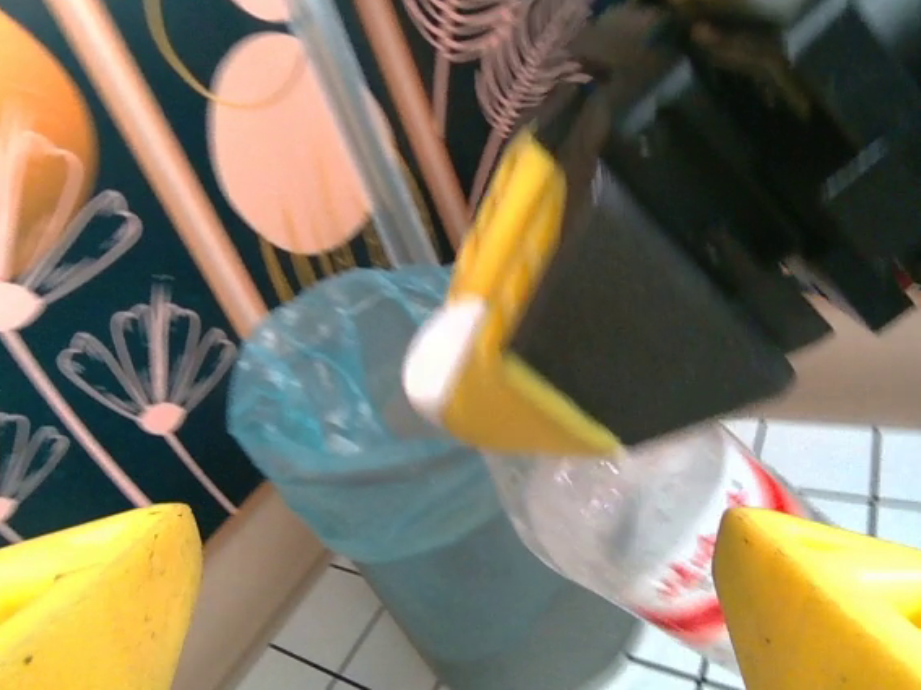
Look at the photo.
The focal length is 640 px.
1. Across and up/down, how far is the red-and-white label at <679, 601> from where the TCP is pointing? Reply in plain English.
In the wrist camera view, aligning the jaws with the red-and-white label at <679, 601> takes a move of 6.2 centimeters right and 7.9 centimeters down.
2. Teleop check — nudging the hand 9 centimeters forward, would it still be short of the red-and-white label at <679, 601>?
nope
